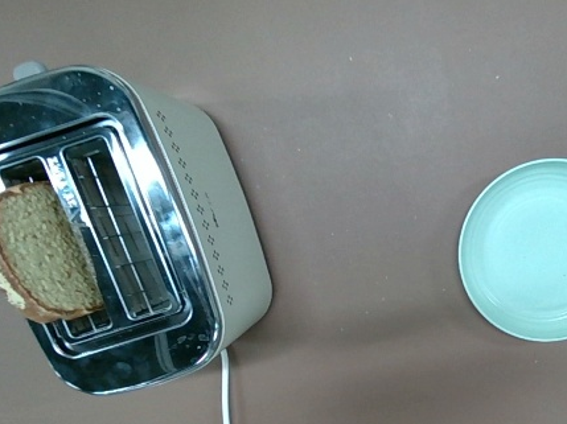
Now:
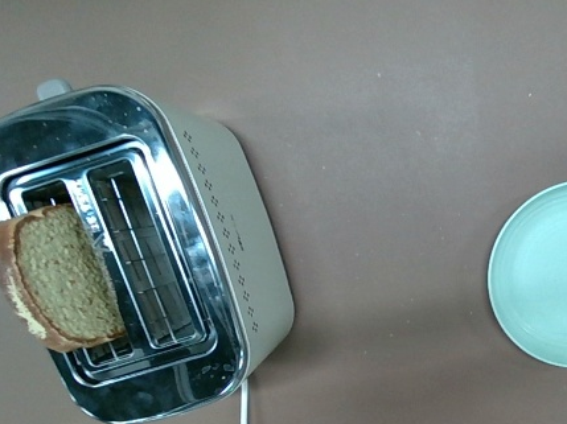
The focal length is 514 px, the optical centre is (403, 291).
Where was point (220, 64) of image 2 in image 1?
[195, 49]
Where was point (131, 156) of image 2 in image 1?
[106, 134]
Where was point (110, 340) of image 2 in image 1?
[89, 312]
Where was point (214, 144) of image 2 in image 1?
[189, 125]
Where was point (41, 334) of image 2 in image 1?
[20, 305]
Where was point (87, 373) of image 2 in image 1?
[67, 344]
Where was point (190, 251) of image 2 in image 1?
[165, 225]
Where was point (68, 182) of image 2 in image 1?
[44, 160]
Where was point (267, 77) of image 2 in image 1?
[242, 61]
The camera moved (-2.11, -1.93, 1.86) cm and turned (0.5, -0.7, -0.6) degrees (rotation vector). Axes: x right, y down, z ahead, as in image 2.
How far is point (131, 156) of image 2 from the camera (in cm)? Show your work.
In image 1: (106, 134)
Lens distortion: small
Corrected for the turn = (106, 134) rotated by (-0.5, 0.7, 0.6) degrees = (117, 137)
Disparity in y = 137 - 156 = -19 px
Pixels from centre = 137 - 291 = -154 px
Depth = (focal length * move down - pixels from centre * move ahead) / disparity = (514 * (-1.93) - (-154) * 1.86) / (-19) = (-992.02 - (-286.44)) / (-19) = -705.58 / (-19) = 37.1 cm
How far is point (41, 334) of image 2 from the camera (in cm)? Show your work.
In image 1: (20, 305)
Lens distortion: small
Corrected for the turn = (20, 305) rotated by (-0.5, 0.7, 0.6) degrees = (29, 305)
Disparity in y = 305 - 334 = -29 px
Pixels from centre = 305 - 291 = 14 px
Depth = (focal length * move down - pixels from centre * move ahead) / disparity = (514 * (-1.93) - 14 * 1.86) / (-29) = (-992.02 - 26.04) / (-29) = -1018.06 / (-29) = 35.1 cm
